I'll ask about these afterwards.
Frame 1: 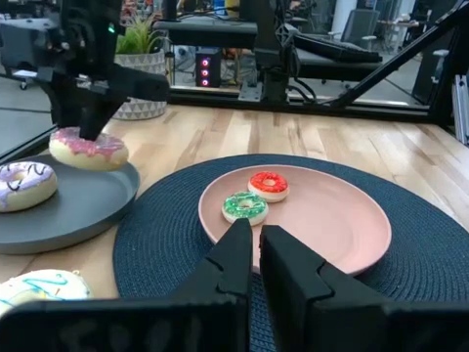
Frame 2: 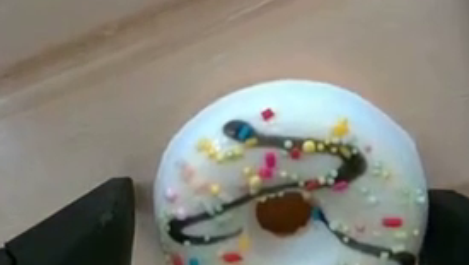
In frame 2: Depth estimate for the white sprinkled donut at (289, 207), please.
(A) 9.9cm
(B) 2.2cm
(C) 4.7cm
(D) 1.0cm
(A) 9.9cm
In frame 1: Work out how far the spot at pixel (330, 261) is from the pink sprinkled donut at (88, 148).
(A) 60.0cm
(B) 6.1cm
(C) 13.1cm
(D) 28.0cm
(D) 28.0cm
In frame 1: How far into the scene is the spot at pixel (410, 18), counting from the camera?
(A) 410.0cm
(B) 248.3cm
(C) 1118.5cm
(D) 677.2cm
(A) 410.0cm
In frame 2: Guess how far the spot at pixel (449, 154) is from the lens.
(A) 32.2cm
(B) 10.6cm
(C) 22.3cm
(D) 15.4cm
(B) 10.6cm
